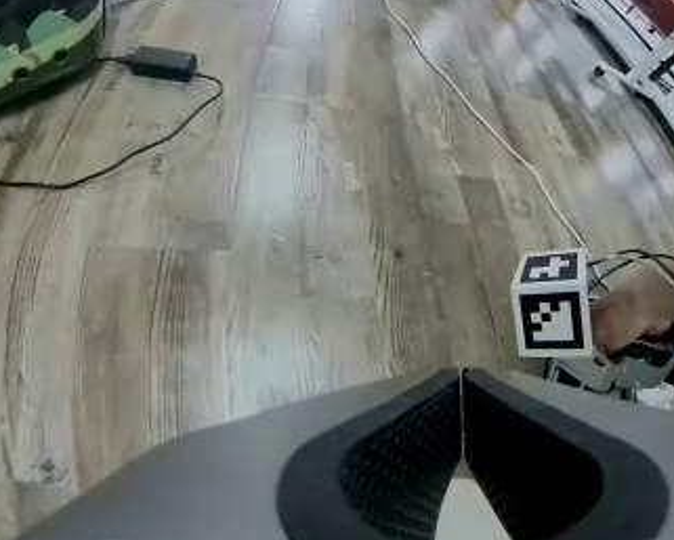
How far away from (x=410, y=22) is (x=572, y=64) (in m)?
0.92

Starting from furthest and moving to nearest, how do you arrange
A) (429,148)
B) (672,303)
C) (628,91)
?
(628,91)
(429,148)
(672,303)

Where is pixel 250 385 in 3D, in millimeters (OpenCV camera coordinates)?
(-107, 137, 400)

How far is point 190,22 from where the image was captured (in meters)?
0.59

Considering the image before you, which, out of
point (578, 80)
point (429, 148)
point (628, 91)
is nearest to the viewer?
point (429, 148)

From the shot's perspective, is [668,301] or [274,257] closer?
[668,301]

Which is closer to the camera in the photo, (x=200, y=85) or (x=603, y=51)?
(x=200, y=85)

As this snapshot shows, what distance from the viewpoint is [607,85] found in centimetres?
104.7

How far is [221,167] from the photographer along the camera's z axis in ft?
1.62

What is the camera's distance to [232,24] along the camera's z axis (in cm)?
60.9

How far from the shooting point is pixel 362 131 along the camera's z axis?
574 millimetres

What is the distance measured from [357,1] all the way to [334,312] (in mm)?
877

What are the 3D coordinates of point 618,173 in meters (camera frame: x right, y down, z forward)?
(0.918, -0.308, 0.745)

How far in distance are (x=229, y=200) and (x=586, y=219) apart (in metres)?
0.79

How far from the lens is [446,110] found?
2.127 feet

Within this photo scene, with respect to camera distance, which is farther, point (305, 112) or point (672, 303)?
point (305, 112)

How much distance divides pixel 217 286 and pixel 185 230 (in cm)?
9.1

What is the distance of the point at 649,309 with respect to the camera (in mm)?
177

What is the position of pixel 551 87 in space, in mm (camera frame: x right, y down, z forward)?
(730, -662, 840)

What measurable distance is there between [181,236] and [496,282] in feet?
1.62

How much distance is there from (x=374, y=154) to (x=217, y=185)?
269 mm

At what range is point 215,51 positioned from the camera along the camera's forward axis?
22.50 inches

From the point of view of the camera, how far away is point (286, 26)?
0.64 metres
